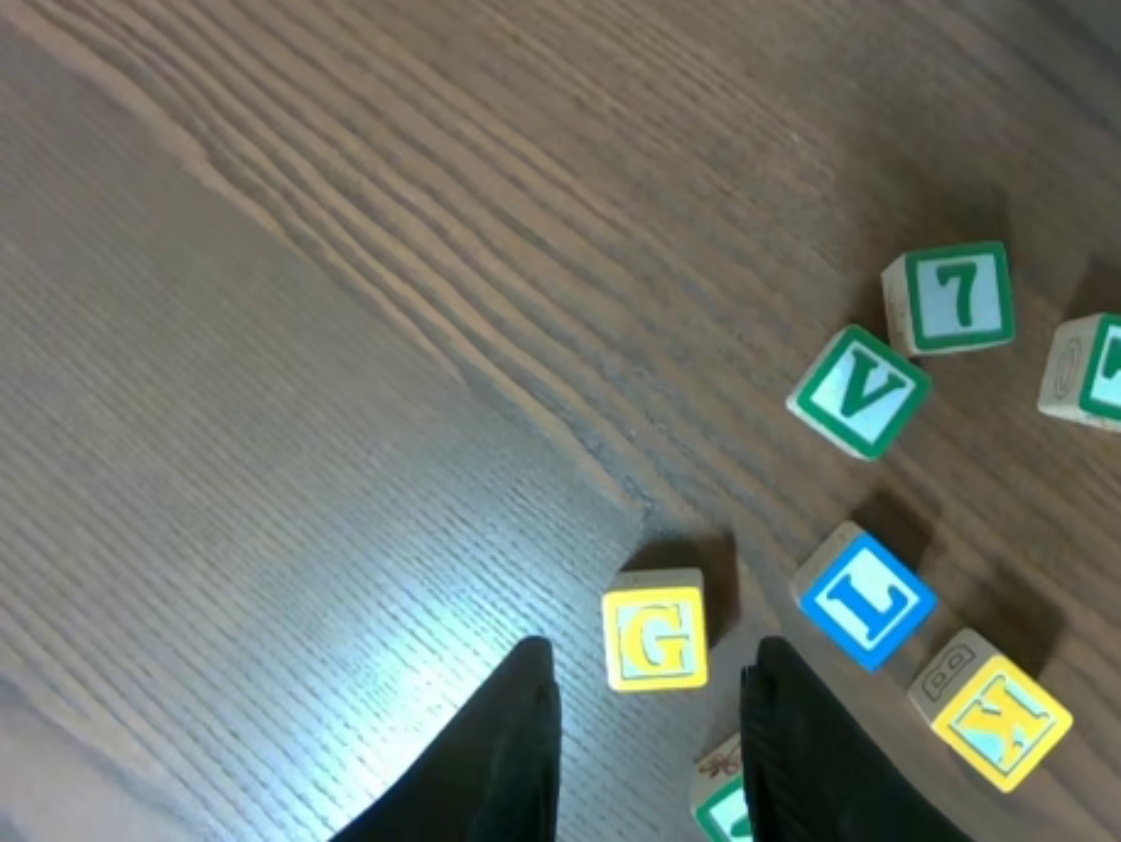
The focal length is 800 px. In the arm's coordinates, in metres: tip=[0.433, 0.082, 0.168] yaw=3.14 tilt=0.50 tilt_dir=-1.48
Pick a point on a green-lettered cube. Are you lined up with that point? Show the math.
Green-lettered cube: pixel (859, 396)
Spot straight below the gripper: (666, 523)
Gap right in the image: about 0.058 m
Gap up in the image: about 0.042 m
Image right, in the arm's axes = (cos(yaw), sin(yaw)) = (cos(3.14), sin(3.14)) = (-1.000, 0.002)
Image up, in the arm's axes = (-sin(yaw), cos(yaw)) = (-0.002, -1.000)
Move = gap right * image right + gap up * image up = 0.058 * (-1.000, 0.002) + 0.042 * (-0.002, -1.000) = (-0.058, -0.042) m
Goal = tip + move = (0.433, 0.082) + (-0.058, -0.042) = (0.375, 0.040) m
Distance to move = sqrt((-0.058)^2 + (-0.042)^2) = 0.072 m
Lined up (within 0.02 m)? 0.072 >= 0.02, so no
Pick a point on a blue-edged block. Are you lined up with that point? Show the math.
Blue-edged block: pixel (864, 597)
Spot straight below the gripper: (666, 523)
Gap right in the image: about 0.059 m
Gap up in the image: about -0.017 m
Image right, in the arm's axes = (cos(yaw), sin(yaw)) = (cos(3.14), sin(3.14)) = (-1.000, 0.002)
Image up, in the arm's axes = (-sin(yaw), cos(yaw)) = (-0.002, -1.000)
Move = gap right * image right + gap up * image up = 0.059 * (-1.000, 0.002) + (-0.017) * (-0.002, -1.000) = (-0.059, 0.017) m
Goal = tip + move = (0.433, 0.082) + (-0.059, 0.017) = (0.374, 0.099) m
Distance to move = sqrt((-0.059)^2 + 0.017^2) = 0.061 m
Lined up (within 0.02 m)? 0.061 >= 0.02, so no
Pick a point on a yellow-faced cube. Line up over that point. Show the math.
Yellow-faced cube: pixel (656, 632)
Spot straight below the gripper: (666, 523)
Gap right in the image: about -0.002 m
Gap up in the image: about -0.029 m
Image right, in the arm's axes = (cos(yaw), sin(yaw)) = (cos(3.14), sin(3.14)) = (-1.000, 0.002)
Image up, in the arm's axes = (-sin(yaw), cos(yaw)) = (-0.002, -1.000)
Move = gap right * image right + gap up * image up = -0.002 * (-1.000, 0.002) + (-0.029) * (-0.002, -1.000) = (0.002, 0.029) m
Goal = tip + move = (0.433, 0.082) + (0.002, 0.029) = (0.435, 0.111) m
Distance to move = sqrt(0.002^2 + 0.029^2) = 0.029 m
Lined up before the move (within 0.02 m)? 0.029 >= 0.02, so no
